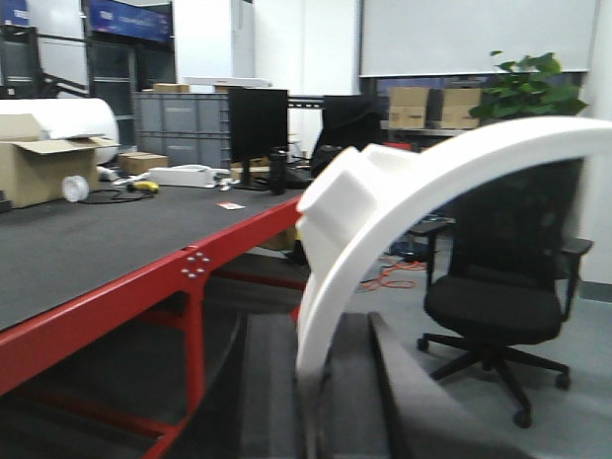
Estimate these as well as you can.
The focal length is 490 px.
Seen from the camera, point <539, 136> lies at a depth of 8cm.
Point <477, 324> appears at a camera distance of 183cm.
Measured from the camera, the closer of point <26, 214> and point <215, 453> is point <215, 453>.
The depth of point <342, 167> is 10cm.
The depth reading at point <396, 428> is 8cm.
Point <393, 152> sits 10cm from the camera.
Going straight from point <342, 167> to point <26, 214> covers 180cm.
